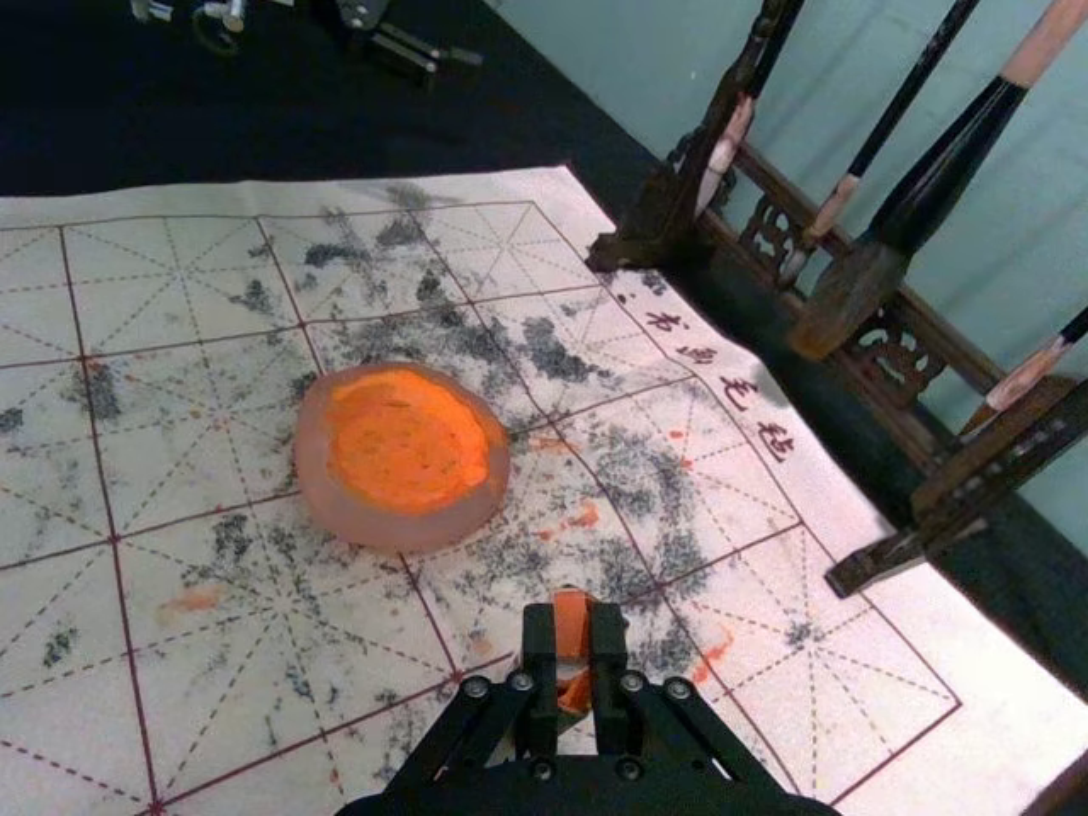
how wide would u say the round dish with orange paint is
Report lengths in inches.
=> My estimate is 3.6 inches.
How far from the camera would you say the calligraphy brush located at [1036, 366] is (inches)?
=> Somewhere near 10.2 inches.
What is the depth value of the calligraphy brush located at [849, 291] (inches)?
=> Somewhere near 12.2 inches.
